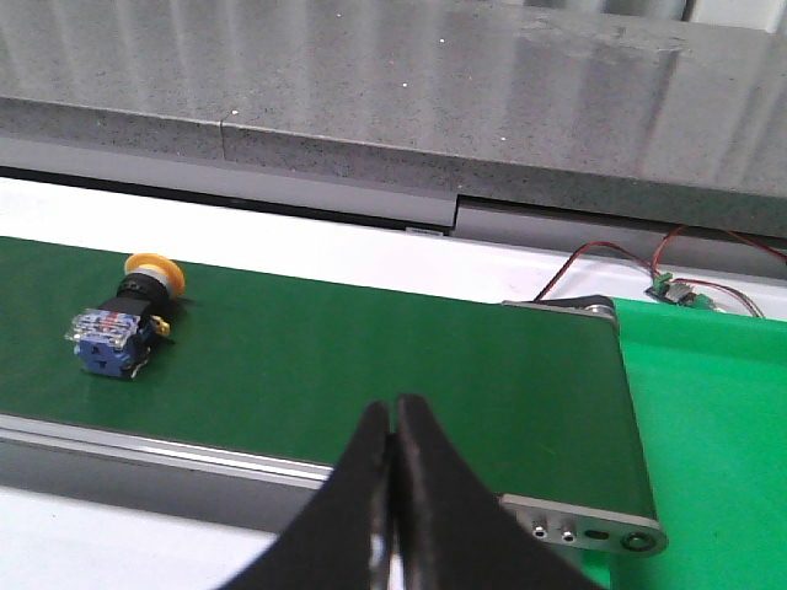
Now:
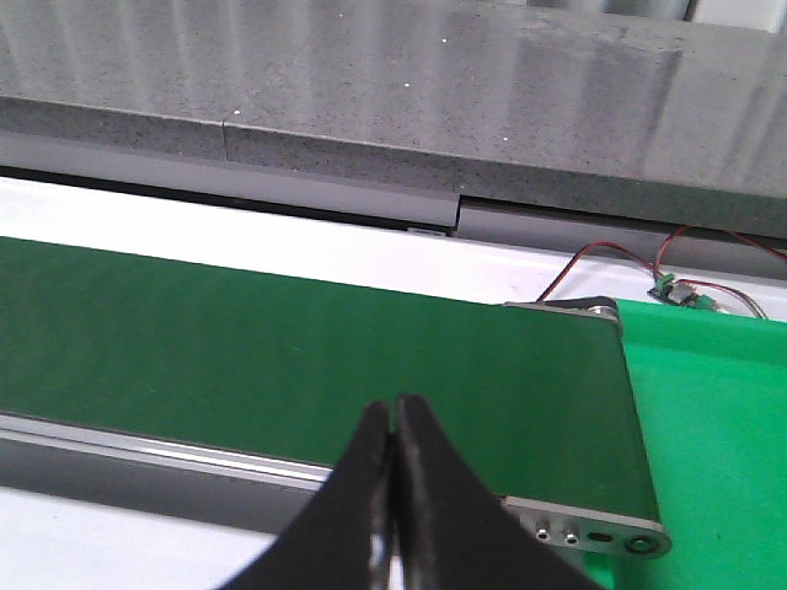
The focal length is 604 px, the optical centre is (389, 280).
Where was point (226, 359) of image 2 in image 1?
[226, 359]
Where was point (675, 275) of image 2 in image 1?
[673, 275]
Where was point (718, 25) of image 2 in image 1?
[716, 25]
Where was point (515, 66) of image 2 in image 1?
[513, 66]
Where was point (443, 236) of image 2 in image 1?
[441, 236]
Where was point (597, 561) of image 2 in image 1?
[594, 558]
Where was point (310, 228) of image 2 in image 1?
[309, 227]
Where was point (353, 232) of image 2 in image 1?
[352, 232]
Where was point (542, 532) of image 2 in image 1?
[539, 530]
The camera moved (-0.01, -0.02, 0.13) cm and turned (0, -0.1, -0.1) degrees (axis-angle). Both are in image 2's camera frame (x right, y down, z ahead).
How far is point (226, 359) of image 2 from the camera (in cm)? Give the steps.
In image 1: (226, 359)
Lens distortion: small
With the camera's turn undone = (226, 359) rotated by (0, 0.1, 0.1) degrees = (227, 359)
Disparity in x = 227 − 226 = 1 px, too small to triangulate
Depth ≈ 36.4 cm
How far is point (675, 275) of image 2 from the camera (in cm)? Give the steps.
In image 1: (673, 275)
Lens distortion: small
With the camera's turn undone = (673, 275) rotated by (0, 0.1, 0.1) degrees = (674, 275)
Disparity in x = 674 − 675 = -1 px, too small to triangulate
Depth ≈ 57.6 cm
